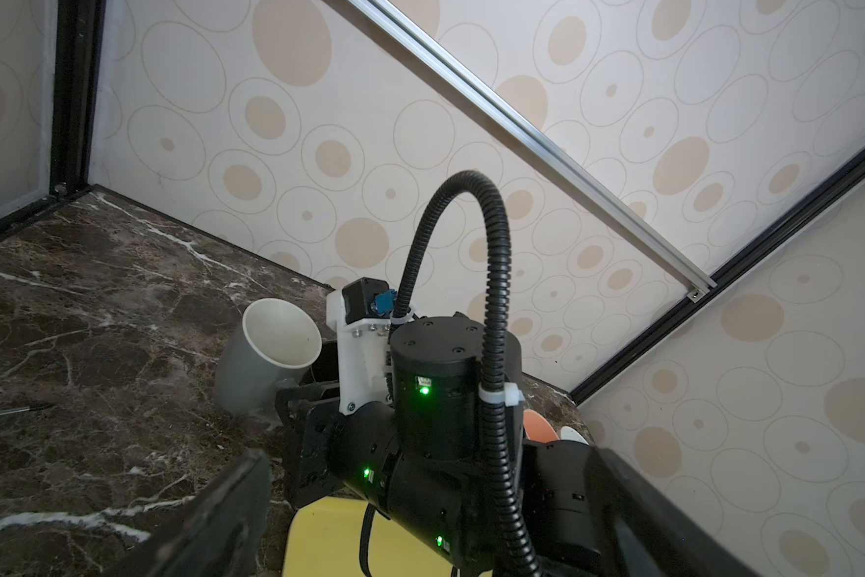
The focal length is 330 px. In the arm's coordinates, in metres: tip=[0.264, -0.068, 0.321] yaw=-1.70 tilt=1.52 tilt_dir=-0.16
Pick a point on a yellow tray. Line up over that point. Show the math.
Yellow tray: at (322, 549)
Where the gripper would land: below the picture
Error right in the picture ~ 0.079 m
Error up in the picture ~ 0.110 m
Picture right, in the arm's axes = (cos(yaw), sin(yaw)) = (cos(-1.70), sin(-1.70)) = (-0.129, -0.992)
Picture up, in the arm's axes = (-sin(yaw), cos(yaw)) = (0.992, -0.129)
Move = error right * picture right + error up * picture up = 0.079 * (-0.129, -0.992) + 0.110 * (0.992, -0.129) = (0.099, -0.093) m
Goal = tip + move = (0.264, -0.068) + (0.099, -0.093) = (0.363, -0.161) m
Distance to move = sqrt(0.099**2 + (-0.093)**2) = 0.136 m
Lined up before the move (within 0.02 m)? 0.136 >= 0.02, so no
